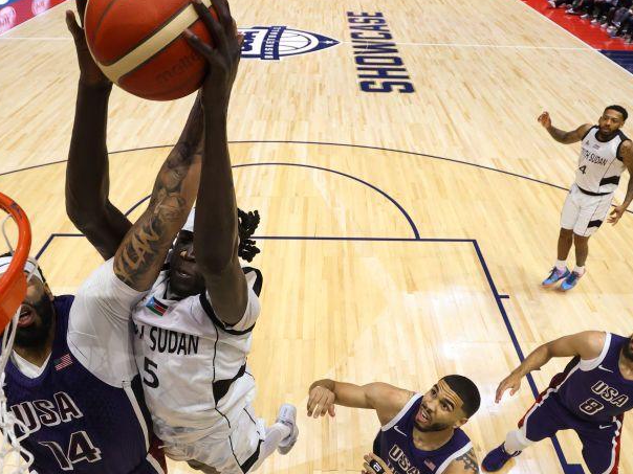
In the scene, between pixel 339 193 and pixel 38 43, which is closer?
pixel 339 193

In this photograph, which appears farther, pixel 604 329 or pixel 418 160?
pixel 418 160

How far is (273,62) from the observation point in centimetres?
1035

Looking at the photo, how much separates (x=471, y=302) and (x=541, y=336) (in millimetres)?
606

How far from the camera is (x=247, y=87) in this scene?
360 inches

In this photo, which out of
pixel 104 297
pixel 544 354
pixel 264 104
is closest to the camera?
pixel 104 297

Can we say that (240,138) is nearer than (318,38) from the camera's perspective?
Yes

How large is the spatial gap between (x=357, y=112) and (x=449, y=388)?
6430mm

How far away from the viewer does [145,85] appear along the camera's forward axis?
1.47 meters

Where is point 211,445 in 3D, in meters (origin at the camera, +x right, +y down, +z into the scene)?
(-0.43, 0.85, 2.34)

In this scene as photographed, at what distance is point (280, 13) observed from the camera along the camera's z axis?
13.6 metres

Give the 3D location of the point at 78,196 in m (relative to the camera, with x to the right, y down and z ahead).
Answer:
(-0.73, -0.13, 1.76)

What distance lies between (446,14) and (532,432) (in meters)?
13.0

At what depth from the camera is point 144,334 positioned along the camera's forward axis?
1.88 metres

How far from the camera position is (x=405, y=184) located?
6.47 meters

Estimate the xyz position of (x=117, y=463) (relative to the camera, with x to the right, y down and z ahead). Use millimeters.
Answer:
(-728, 830, 2116)

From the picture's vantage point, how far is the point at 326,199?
6134 millimetres

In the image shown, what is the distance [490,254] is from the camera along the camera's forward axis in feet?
17.6

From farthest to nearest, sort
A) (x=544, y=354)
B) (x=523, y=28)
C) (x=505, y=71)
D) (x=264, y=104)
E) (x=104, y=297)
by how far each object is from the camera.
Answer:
(x=523, y=28), (x=505, y=71), (x=264, y=104), (x=544, y=354), (x=104, y=297)

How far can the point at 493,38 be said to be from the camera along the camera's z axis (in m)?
12.3

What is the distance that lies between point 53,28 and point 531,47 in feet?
33.4

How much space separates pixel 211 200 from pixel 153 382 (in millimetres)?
947

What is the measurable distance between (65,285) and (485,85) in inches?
295
